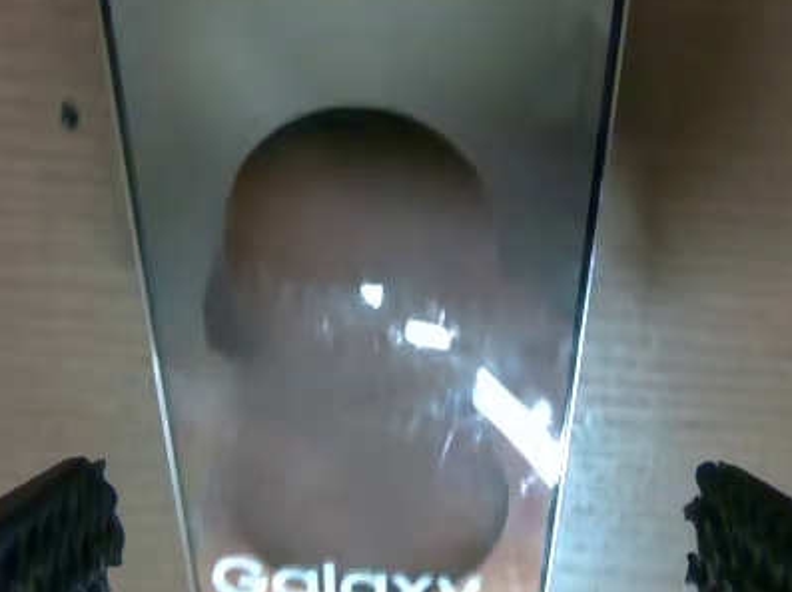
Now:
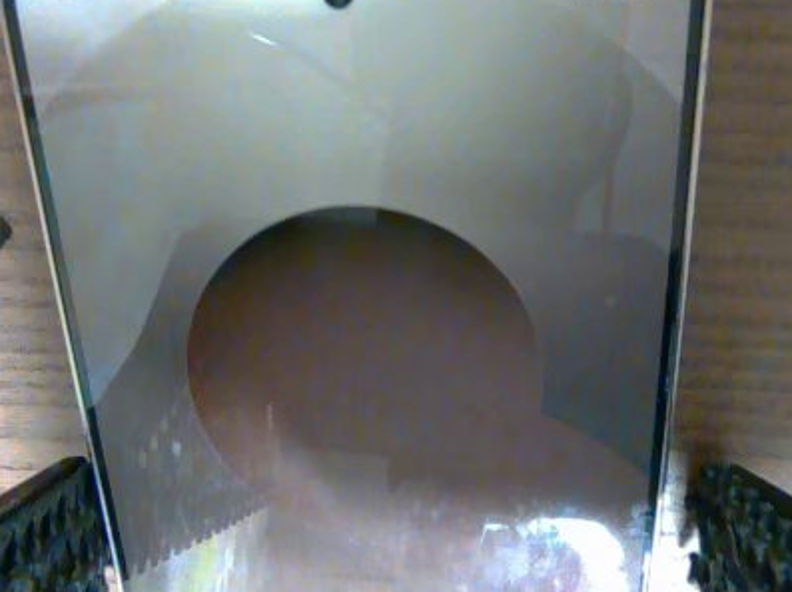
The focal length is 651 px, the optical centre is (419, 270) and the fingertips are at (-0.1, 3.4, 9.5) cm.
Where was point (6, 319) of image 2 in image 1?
[74, 196]
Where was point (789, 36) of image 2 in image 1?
out of view
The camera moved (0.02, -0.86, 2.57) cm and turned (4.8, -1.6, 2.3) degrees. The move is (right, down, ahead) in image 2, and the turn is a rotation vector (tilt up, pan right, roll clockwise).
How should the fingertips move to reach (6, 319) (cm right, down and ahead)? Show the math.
Match in image 1: (74, 196)
Lens distortion: small
Without the rotation = (74, 196) rotated by (-4.8, 1.6, -2.3) degrees = (97, 265)
Parallax in x = 97 - 6 = 91 px
Pixels from centre = 97 - 419 = -322 px
Depth = (focal length * move right - pixels from centre * move ahead) / parallax = (651 * 0.02 - (-322) * 2.57) / 91 = (13.02 - (-827.54)) / 91 = 840.56 / 91 = 9.2 cm
Right of the camera = (x - centre x) * depth / focal length = (6 - 419) * 9.2 / 651 = -5.8 cm
Down from the camera = (y - centre y) * depth / focal length = (319 - 270) * 9.2 / 651 = 0.7 cm
Offset = (right, down, depth) - fingertips = (-5.8, 0.7, 9.2) - (-0.1, 3.4, 9.5) = (-5.7, -2.7, -0.3) cm
Between the fingers? no
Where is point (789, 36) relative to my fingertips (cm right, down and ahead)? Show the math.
Match in image 1: out of view, so can't triangulate
Depth by eye ≈ 7.7 cm
Right of the camera = (x - centre x) * depth / focal length = (789 - 419) * 7.7 / 651 = 4.4 cm
Down from the camera = (y - centre y) * depth / focal length = (36 - 270) * 7.7 / 651 = -2.8 cm
Offset = (right, down, depth) - fingertips = (4.4, -2.8, 7.7) - (-0.1, 3.4, 9.5) = (4.5, -6.2, -1.8) cm
Between the fingers? no
